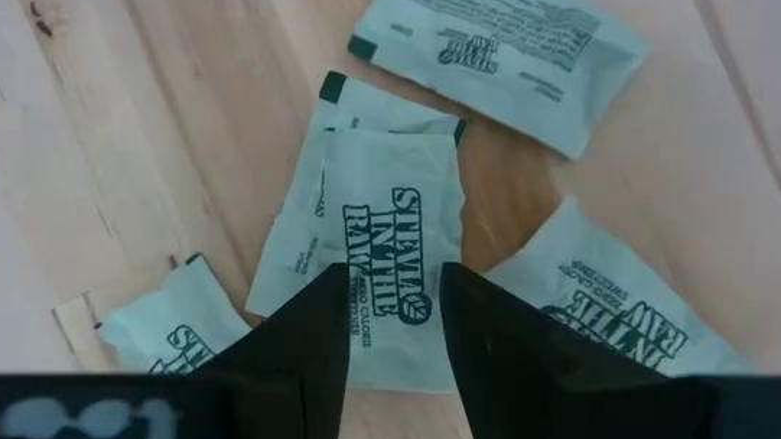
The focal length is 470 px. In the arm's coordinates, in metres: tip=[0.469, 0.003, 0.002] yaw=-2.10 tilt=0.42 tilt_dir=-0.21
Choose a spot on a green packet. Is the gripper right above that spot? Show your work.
Green packet: at (471, 26)
Going straight down, the gripper lands at: (400, 285)
Gap right in the picture ~ 0.016 m
Gap up in the picture ~ 0.057 m
Picture right, in the arm's axes = (cos(yaw), sin(yaw)) = (cos(-2.10), sin(-2.10)) = (-0.505, -0.863)
Picture up, in the arm's axes = (-sin(yaw), cos(yaw)) = (0.863, -0.505)
Move = gap right * picture right + gap up * picture up = 0.016 * (-0.505, -0.863) + 0.057 * (0.863, -0.505) = (0.041, -0.043) m
Goal = tip + move = (0.469, 0.003) + (0.041, -0.043) = (0.510, -0.040) m
Distance to move = sqrt(0.041**2 + (-0.043)**2) = 0.059 m
Lined up (within 0.02 m)? 0.059 >= 0.02, so no
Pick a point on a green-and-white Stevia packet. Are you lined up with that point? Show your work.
Green-and-white Stevia packet: at (576, 273)
Going straight down, the gripper lands at: (400, 285)
Gap right in the picture ~ 0.039 m
Gap up in the picture ~ 0.003 m
Picture right, in the arm's axes = (cos(yaw), sin(yaw)) = (cos(-2.10), sin(-2.10)) = (-0.505, -0.863)
Picture up, in the arm's axes = (-sin(yaw), cos(yaw)) = (0.863, -0.505)
Move = gap right * picture right + gap up * picture up = 0.039 * (-0.505, -0.863) + 0.003 * (0.863, -0.505) = (-0.017, -0.035) m
Goal = tip + move = (0.469, 0.003) + (-0.017, -0.035) = (0.452, -0.032) m
Distance to move = sqrt((-0.017)**2 + (-0.035)**2) = 0.039 m
Lined up (within 0.02 m)? 0.039 >= 0.02, so no
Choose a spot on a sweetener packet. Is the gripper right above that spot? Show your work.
Sweetener packet: at (393, 191)
Going straight down, the gripper lands at: (400, 285)
Gap right in the picture ~ -0.001 m
Gap up in the picture ~ 0.021 m
Picture right, in the arm's axes = (cos(yaw), sin(yaw)) = (cos(-2.10), sin(-2.10)) = (-0.505, -0.863)
Picture up, in the arm's axes = (-sin(yaw), cos(yaw)) = (0.863, -0.505)
Move = gap right * picture right + gap up * picture up = -0.001 * (-0.505, -0.863) + 0.021 * (0.863, -0.505) = (0.019, -0.010) m
Goal = tip + move = (0.469, 0.003) + (0.019, -0.010) = (0.488, -0.007) m
Distance to move = sqrt(0.019**2 + (-0.010)**2) = 0.021 m
Lined up (within 0.02 m)? 0.021 >= 0.02, so no
